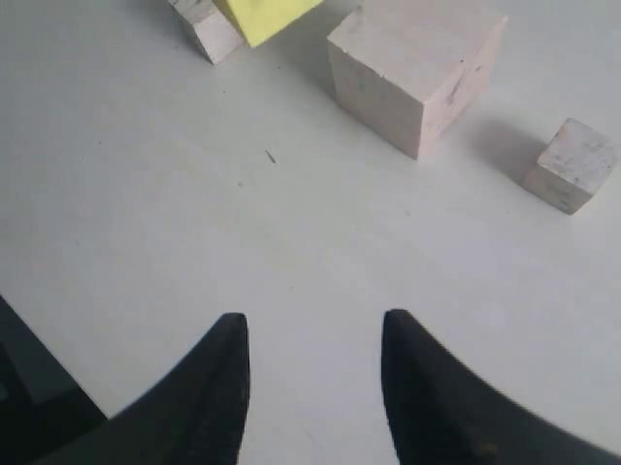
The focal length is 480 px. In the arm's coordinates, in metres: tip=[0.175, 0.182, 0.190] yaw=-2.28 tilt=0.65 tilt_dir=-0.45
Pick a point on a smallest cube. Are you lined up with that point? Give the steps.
Smallest cube: pixel (570, 171)
Spot straight below the gripper: (363, 348)
Gap right in the picture ≈ 0.129 m
Gap up in the picture ≈ 0.106 m
Picture right, in the arm's axes = (cos(yaw), sin(yaw)) = (cos(-2.28), sin(-2.28)) = (-0.651, -0.759)
Picture up, in the arm's axes = (-sin(yaw), cos(yaw)) = (0.759, -0.651)
Move = gap right · picture right + gap up · picture up = 0.129 · (-0.651, -0.759) + 0.106 · (0.759, -0.651) = (-0.004, -0.167) m
Target = tip + move = (0.175, 0.182) + (-0.004, -0.167) = (0.171, 0.015) m
Distance to move = √((-0.004)² + (-0.167)²) = 0.167 m
Lined up (within 0.02 m)? 0.167 ≥ 0.02, so no
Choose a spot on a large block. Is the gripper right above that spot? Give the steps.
Large block: pixel (412, 60)
Spot straight below the gripper: (363, 348)
Gap right in the picture ≈ 0.037 m
Gap up in the picture ≈ 0.170 m
Picture right, in the arm's axes = (cos(yaw), sin(yaw)) = (cos(-2.28), sin(-2.28)) = (-0.651, -0.759)
Picture up, in the arm's axes = (-sin(yaw), cos(yaw)) = (0.759, -0.651)
Move = gap right · picture right + gap up · picture up = 0.037 · (-0.651, -0.759) + 0.170 · (0.759, -0.651) = (0.105, -0.139) m
Target = tip + move = (0.175, 0.182) + (0.105, -0.139) = (0.280, 0.043) m
Distance to move = √(0.105² + (-0.139)²) = 0.174 m
Lined up (within 0.02 m)? 0.174 ≥ 0.02, so no
